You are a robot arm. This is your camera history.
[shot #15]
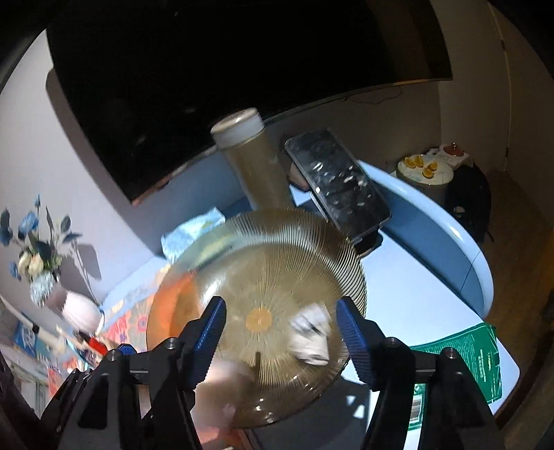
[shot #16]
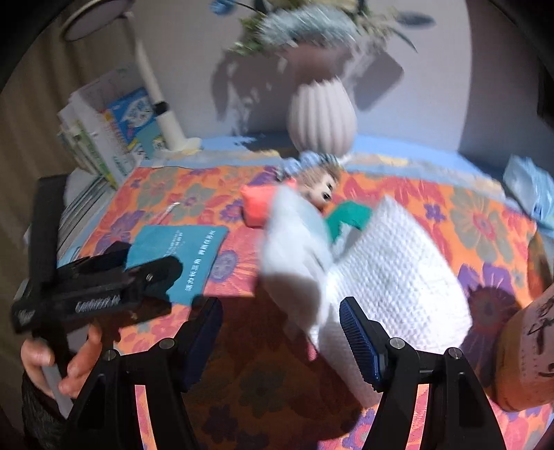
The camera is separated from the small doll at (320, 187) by 19.7 centimetres.
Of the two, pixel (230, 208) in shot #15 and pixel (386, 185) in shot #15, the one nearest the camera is pixel (386, 185) in shot #15.
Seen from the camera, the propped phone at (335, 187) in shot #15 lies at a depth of 25.4 centimetres.
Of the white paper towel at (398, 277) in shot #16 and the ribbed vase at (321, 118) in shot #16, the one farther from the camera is the ribbed vase.
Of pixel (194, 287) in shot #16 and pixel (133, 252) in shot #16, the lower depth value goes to pixel (194, 287) in shot #16.
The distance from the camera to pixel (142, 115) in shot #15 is 22.6 centimetres.
